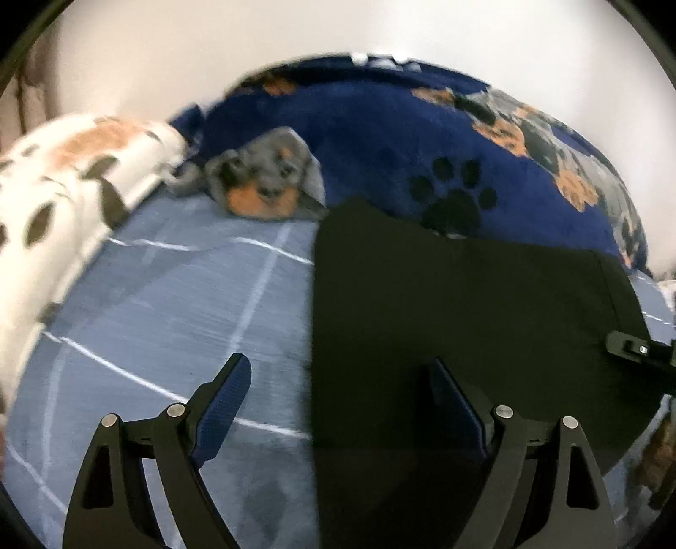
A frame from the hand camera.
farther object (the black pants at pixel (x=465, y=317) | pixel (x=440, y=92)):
Pixel (x=440, y=92)
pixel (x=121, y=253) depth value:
0.19 m
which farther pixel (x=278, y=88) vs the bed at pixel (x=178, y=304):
Pixel (x=278, y=88)
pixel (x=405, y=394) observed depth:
0.12 m
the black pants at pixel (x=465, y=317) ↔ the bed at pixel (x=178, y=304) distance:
0.19 m
